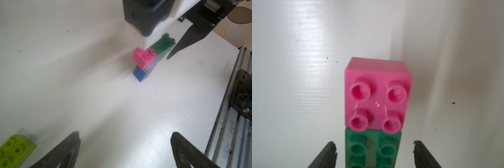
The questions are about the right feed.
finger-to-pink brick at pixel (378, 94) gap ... 45 mm.
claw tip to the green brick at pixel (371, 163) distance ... 7 mm.
